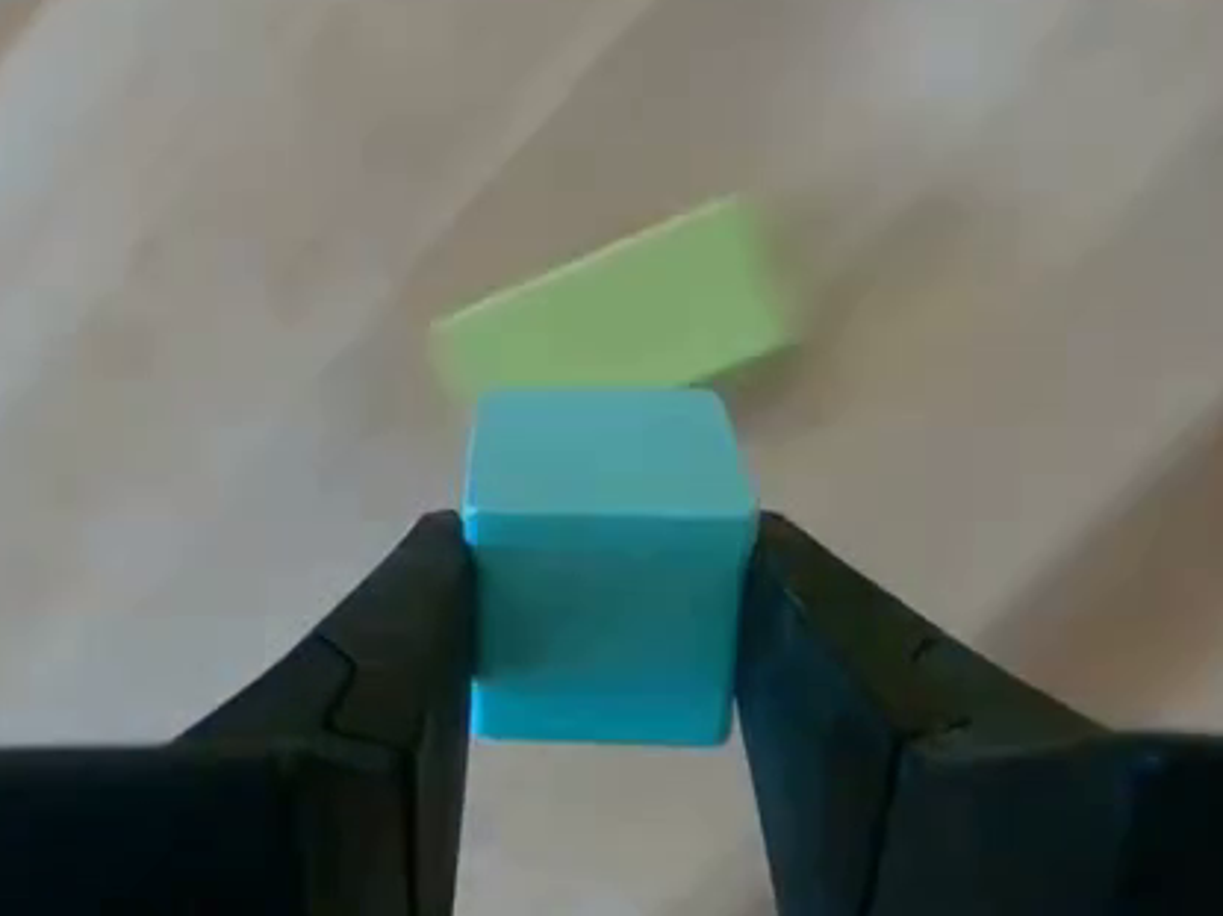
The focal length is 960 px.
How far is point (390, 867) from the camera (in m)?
0.065
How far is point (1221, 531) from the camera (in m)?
0.187
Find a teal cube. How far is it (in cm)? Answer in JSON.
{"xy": [611, 564], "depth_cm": 9.5}
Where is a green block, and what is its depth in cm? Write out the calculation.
Position in the image: (623, 298)
Edge pixels: (461, 395), (770, 264)
Span in the image = √((770 - 461)² + (395 - 264)²) = 336 px
Real span ≈ 6.3 cm
Distance = focal length × real span / span in the image = 960 × 6.3 / 336 = 18.0 cm
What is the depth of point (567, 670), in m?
0.099
